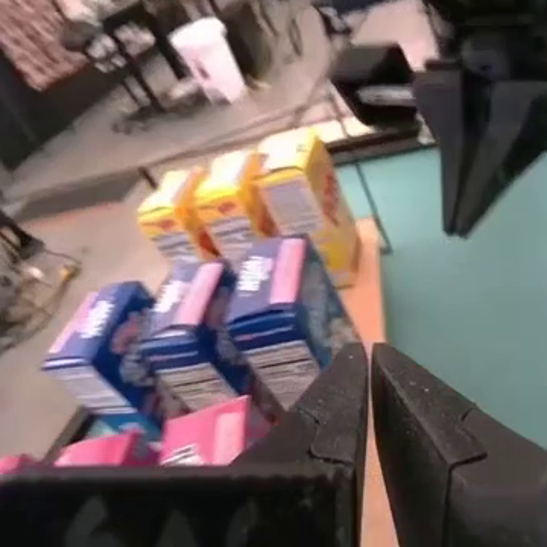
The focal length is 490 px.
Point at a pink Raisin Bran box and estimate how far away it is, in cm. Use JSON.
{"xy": [208, 435], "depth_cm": 20.7}
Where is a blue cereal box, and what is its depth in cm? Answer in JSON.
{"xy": [290, 325], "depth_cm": 25.8}
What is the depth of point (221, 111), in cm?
410.5
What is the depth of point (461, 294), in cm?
44.2
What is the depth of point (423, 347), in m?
0.413
